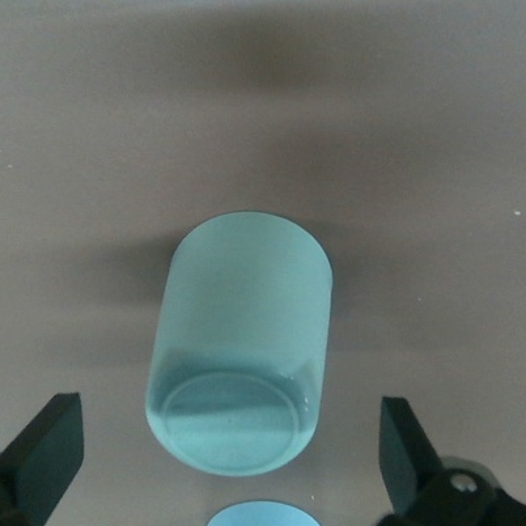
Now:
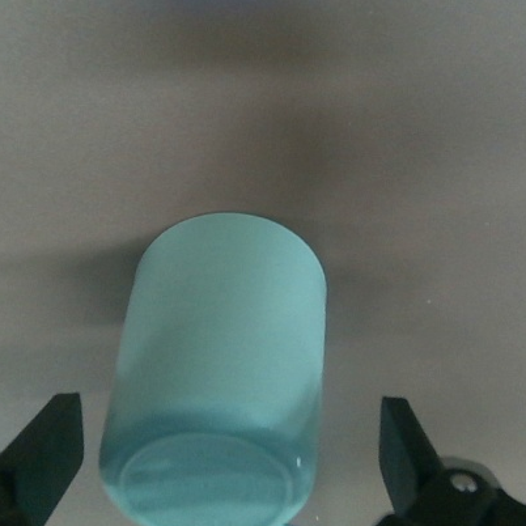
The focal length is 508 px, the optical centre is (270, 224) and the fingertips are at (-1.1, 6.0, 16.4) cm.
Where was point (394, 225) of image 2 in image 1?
[392, 229]
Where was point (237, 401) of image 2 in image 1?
[256, 348]
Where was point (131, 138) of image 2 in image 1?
[178, 146]
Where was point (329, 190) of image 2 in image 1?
[337, 197]
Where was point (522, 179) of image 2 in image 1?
[500, 197]
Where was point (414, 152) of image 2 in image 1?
[409, 169]
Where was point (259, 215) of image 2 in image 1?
[277, 215]
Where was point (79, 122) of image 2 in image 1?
[138, 130]
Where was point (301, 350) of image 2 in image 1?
[309, 321]
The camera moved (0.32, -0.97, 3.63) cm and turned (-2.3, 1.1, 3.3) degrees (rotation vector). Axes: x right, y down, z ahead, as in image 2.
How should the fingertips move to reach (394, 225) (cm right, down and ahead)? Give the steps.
Match in image 1: (392, 229)
Lens distortion: small
Corrected for the turn = (392, 229) rotated by (2.3, -1.1, -3.3) degrees = (381, 202)
Parallax in y = 202 − 225 = -23 px
Pixels from centre = 202 − 224 = -22 px
Depth = (focal length × move down − pixels from centre × move ahead) ÷ parallax = (508 × (-0.97) − (-22) × 3.63) ÷ (-23) = (-492.76 − (-79.86)) ÷ (-23) = -412.9 ÷ (-23) = 18.0 cm
Right of the camera = (x − centre x) × depth ÷ focal length = (394 − 270) × 18.0 ÷ 508 = 4.4 cm
Down from the camera = (y − centre y) × depth ÷ focal length = (225 − 224) × 18.0 ÷ 508 = 0.0 cm
Offset = (right, down, depth) − fingertips = (4.4, 0.0, 18.0) − (-1.1, 6.0, 16.4) = (5.5, -6.0, 1.6) cm
Is that point where the fingertips would close? no
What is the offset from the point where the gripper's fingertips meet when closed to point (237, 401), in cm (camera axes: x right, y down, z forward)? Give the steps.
Match in image 1: (256, 348)
Lens distortion: small
Corrected for the turn = (256, 348) rotated by (2.3, -1.1, -3.3) degrees = (253, 328)
Parallax in y = 328 − 401 = -73 px
Pixels from centre = 328 − 224 = 104 px
Depth = (focal length × move down − pixels from centre × move ahead) ÷ parallax = (508 × (-0.97) − 104 × 3.63) ÷ (-73) = (-492.76 − 377.52) ÷ (-73) = -870.28 ÷ (-73) = 11.9 cm
Right of the camera = (x − centre x) × depth ÷ focal length = (237 − 270) × 11.9 ÷ 508 = -0.8 cm
Down from the camera = (y − centre y) × depth ÷ focal length = (401 − 224) × 11.9 ÷ 508 = 4.1 cm
Offset = (right, down, depth) − fingertips = (-0.8, 4.1, 11.9) − (-1.1, 6.0, 16.4) = (0.3, -1.9, -4.5) cm
Is that point where the fingertips would close? no
